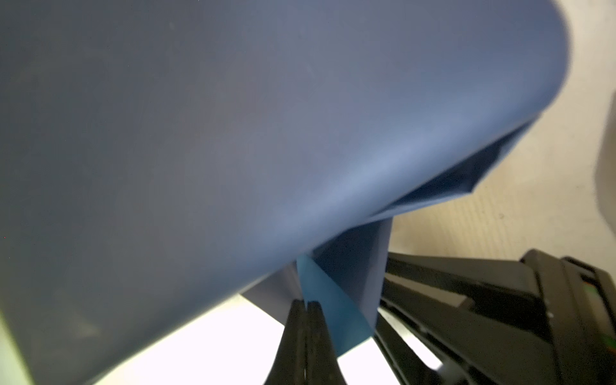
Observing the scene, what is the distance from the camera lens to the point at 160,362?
130 mm

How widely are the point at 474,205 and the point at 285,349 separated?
138mm

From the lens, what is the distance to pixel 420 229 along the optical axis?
0.136 metres

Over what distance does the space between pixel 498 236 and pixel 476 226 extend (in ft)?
0.054

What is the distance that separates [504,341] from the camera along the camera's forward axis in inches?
2.94

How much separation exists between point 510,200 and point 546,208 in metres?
0.026

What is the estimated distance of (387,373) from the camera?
0.446ft

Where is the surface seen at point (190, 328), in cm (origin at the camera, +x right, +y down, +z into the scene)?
(-7.0, 7.8, 13.0)

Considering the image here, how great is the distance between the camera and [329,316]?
9.1cm

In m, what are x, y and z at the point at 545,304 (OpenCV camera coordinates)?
(0.088, 0.039, 0.079)

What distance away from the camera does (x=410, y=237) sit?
0.444 feet

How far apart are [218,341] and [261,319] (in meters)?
0.029

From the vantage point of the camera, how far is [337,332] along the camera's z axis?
86mm

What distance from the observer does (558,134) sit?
0.454ft

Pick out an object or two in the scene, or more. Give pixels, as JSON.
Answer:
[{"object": "paper", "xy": [234, 133]}]
